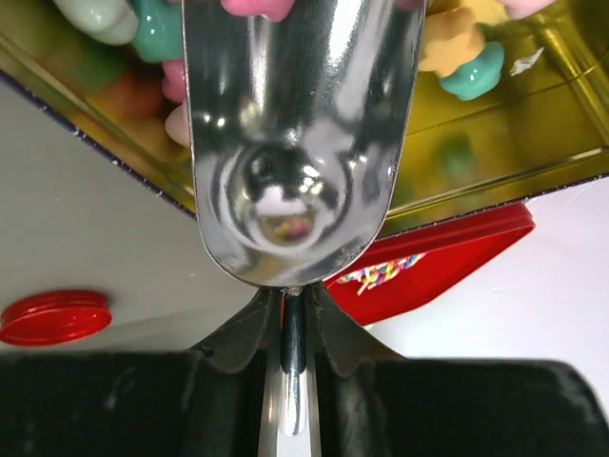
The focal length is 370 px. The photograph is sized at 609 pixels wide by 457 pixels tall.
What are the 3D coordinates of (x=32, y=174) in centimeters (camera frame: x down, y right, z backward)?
(-2.4, -11.2, -15.3)

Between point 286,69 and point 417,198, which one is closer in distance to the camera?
point 286,69

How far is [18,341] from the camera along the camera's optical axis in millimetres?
251

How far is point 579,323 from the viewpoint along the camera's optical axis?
0.398 m

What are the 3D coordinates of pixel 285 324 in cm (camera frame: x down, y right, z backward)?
(2.9, -0.6, -11.6)

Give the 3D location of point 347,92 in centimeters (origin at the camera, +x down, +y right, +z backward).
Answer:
(-3.8, 1.2, -10.1)

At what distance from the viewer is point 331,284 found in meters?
0.402

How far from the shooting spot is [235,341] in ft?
0.272

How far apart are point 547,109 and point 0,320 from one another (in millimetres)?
324

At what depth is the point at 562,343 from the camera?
41.5cm

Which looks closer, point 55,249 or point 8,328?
point 55,249

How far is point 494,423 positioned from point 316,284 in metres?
0.097

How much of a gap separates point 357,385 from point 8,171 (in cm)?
16.8

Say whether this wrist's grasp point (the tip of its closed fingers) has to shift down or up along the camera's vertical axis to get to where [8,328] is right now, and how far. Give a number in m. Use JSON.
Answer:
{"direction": "down", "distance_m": 0.042}

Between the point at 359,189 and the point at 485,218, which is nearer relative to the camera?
the point at 359,189

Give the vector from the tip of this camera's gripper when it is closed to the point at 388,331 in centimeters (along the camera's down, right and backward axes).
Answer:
(16.3, 15.8, -53.3)

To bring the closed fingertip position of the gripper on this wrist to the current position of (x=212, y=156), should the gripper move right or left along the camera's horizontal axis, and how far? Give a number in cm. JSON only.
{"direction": "left", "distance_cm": 2.3}

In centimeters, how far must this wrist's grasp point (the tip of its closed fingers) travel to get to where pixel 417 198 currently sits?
7.2

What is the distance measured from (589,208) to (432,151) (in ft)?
1.019

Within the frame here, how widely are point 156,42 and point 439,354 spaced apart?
58.8 centimetres

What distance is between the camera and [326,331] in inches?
3.51

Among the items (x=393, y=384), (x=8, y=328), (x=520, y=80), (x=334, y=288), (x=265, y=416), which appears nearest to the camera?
(x=393, y=384)

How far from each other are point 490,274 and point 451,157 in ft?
1.223

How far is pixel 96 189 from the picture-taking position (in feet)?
0.567

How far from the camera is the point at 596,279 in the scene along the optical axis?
380 millimetres

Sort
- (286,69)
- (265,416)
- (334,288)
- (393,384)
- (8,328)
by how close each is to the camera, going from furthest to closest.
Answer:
(334,288) > (8,328) > (286,69) > (265,416) > (393,384)

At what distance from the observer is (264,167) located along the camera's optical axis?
0.357 ft
